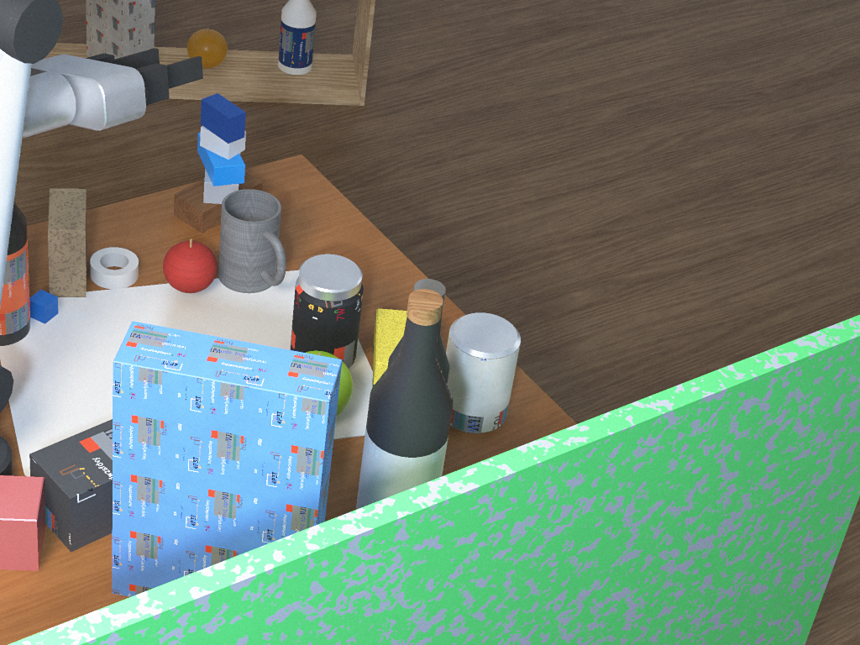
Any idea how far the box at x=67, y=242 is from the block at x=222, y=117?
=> About 24 centimeters.
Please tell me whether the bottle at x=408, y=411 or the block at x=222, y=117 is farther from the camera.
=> The block.
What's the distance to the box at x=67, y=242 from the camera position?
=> About 189 centimeters.
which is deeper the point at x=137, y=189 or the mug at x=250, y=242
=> The point at x=137, y=189.
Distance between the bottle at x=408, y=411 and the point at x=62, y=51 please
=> About 217 centimeters.
